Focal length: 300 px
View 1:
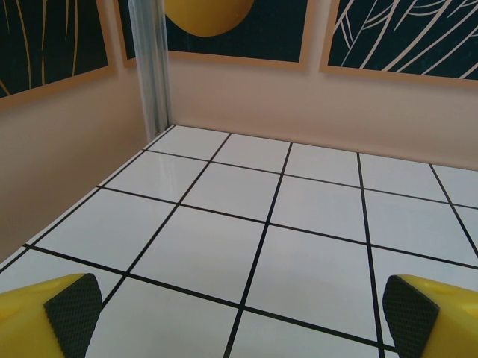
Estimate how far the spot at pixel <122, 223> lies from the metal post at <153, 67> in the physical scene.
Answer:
Around 11.5 inches.
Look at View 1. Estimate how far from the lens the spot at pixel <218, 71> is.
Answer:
Around 18.9 inches.
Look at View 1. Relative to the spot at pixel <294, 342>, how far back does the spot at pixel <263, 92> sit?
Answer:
Around 10.9 inches.
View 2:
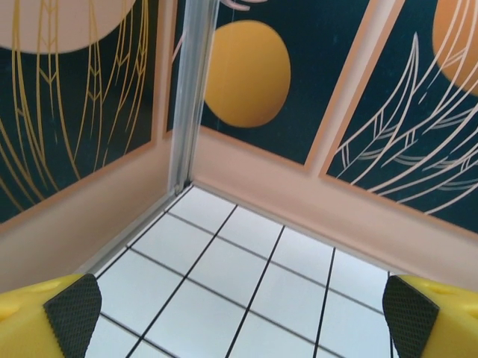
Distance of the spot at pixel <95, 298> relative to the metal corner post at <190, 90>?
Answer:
Around 18.5 inches.
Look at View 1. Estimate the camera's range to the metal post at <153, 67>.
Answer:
Around 18.8 inches.
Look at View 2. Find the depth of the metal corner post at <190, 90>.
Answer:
Around 20.4 inches.
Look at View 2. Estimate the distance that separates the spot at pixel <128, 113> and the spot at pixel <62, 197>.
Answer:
Around 5.7 inches.
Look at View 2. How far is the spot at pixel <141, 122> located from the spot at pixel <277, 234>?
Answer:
Around 11.9 inches.
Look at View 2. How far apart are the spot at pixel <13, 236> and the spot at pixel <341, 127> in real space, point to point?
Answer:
Around 18.3 inches.
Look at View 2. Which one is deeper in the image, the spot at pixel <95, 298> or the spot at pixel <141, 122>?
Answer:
The spot at pixel <141, 122>.
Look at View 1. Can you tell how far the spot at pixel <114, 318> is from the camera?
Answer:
Around 8.3 inches.
